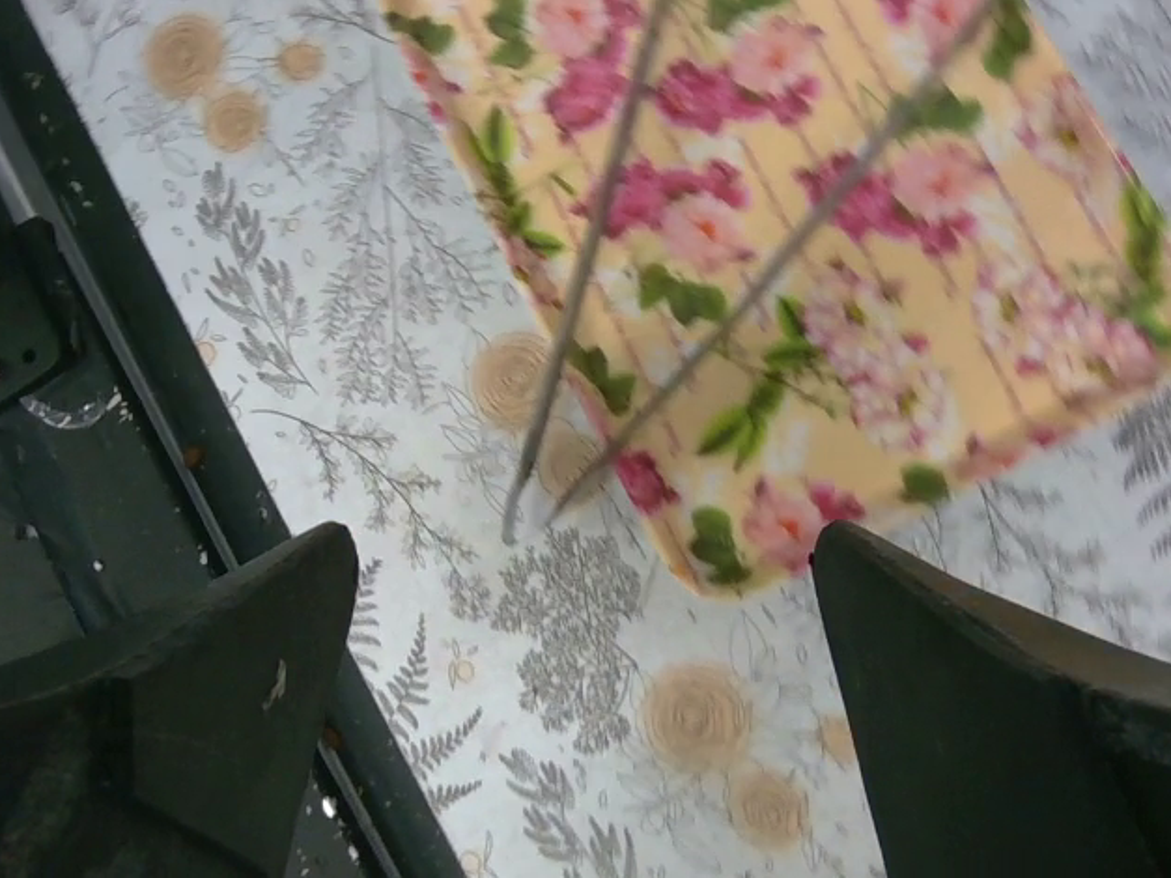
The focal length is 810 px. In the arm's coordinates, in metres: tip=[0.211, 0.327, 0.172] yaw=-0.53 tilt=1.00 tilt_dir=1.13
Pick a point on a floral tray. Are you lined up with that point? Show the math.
Floral tray: at (990, 307)
Going straight down, the gripper lands at: (644, 535)
Offset right in the image ≈ 0.129 m
Offset up in the image ≈ 0.084 m
Image right, in the arm's axes = (cos(yaw), sin(yaw)) = (cos(-0.53), sin(-0.53)) = (0.863, -0.506)
Image up, in the arm's axes = (-sin(yaw), cos(yaw)) = (0.506, 0.863)
Move = offset right × image right + offset up × image up = 0.129 × (0.863, -0.506) + 0.084 × (0.506, 0.863) = (0.154, 0.007) m
New position = tip + move = (0.211, 0.327) + (0.154, 0.007) = (0.365, 0.334) m
Length of the move = √(0.154² + 0.007²) = 0.154 m
Lined up (within 0.02 m)? 0.154 ≥ 0.02, so no
